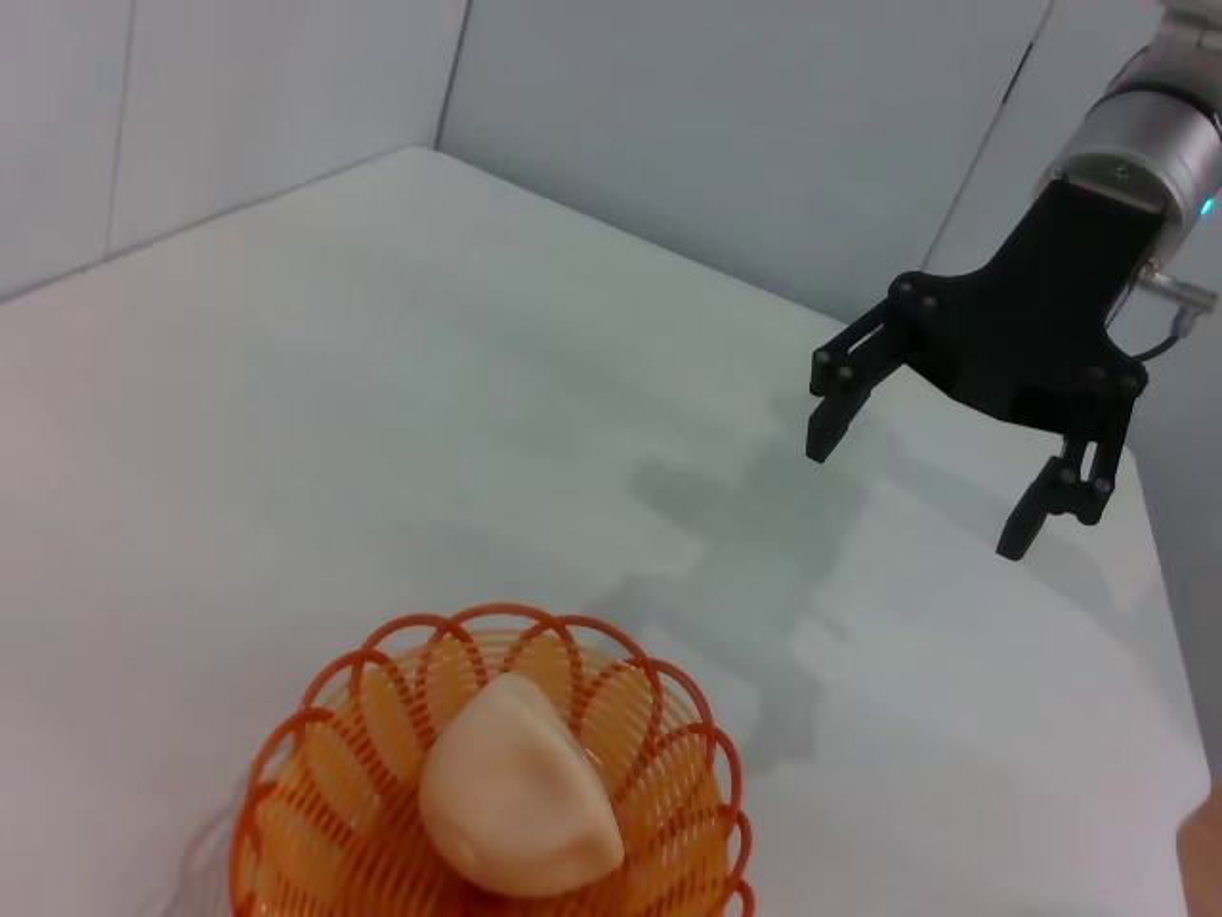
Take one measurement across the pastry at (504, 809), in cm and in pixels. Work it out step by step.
Actual span ≈ 4.7 cm
Endpoints: (441, 854), (585, 752)
Span in the image = sqrt((585 - 441)^2 + (854 - 752)^2) = 176 px
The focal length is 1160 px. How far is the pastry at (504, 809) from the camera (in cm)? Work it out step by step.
Distance from the camera = focal length * actual span / span in the image = 1160 * 4.7 / 176 = 31.0 cm
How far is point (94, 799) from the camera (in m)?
0.34
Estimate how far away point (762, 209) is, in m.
0.86
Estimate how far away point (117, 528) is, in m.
0.43
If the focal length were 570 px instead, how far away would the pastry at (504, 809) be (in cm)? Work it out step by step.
Distance from the camera = focal length * actual span / span in the image = 570 * 4.7 / 176 = 15.2 cm
